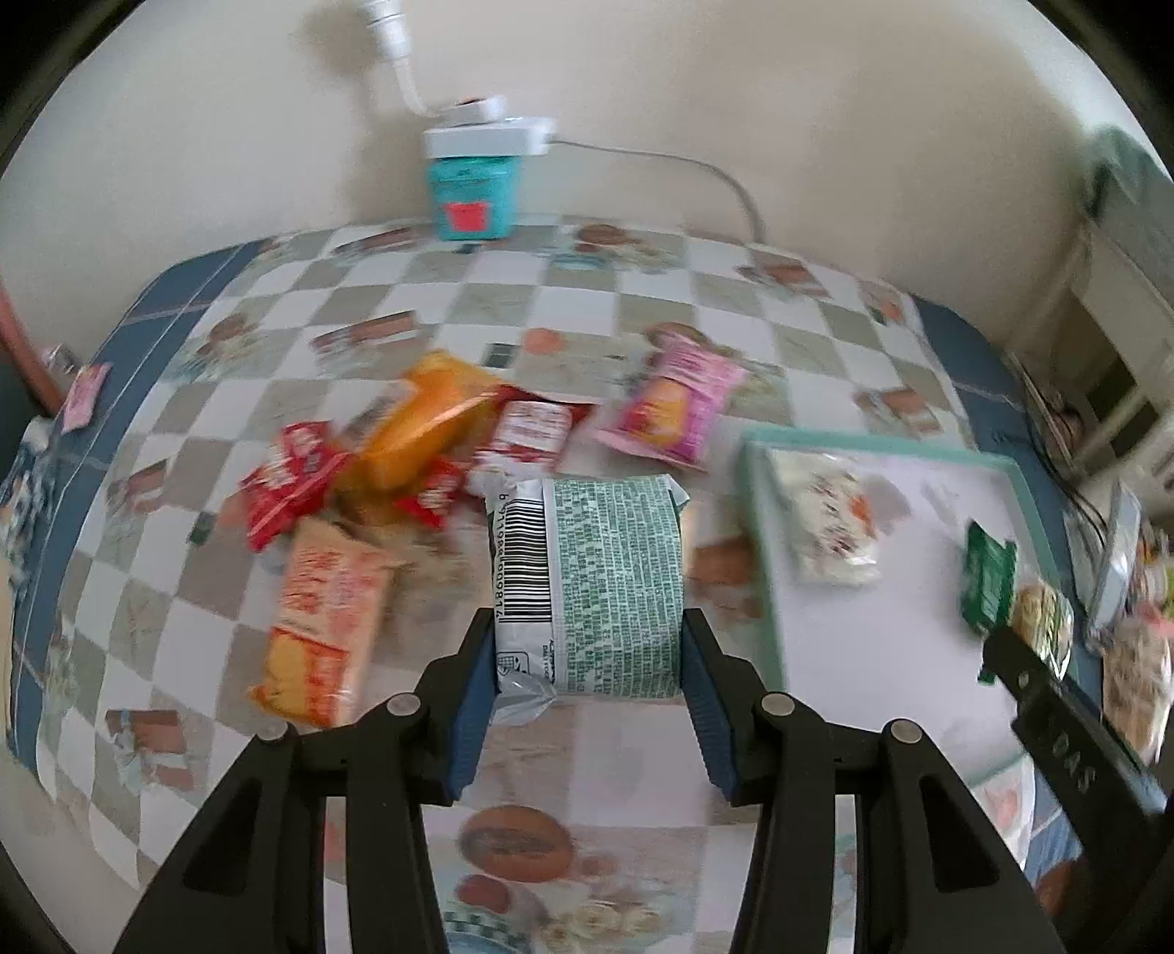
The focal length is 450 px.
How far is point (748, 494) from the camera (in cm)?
25.0
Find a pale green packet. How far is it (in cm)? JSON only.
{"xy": [588, 588], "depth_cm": 11.4}
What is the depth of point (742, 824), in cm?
17.0
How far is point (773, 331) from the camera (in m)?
0.35
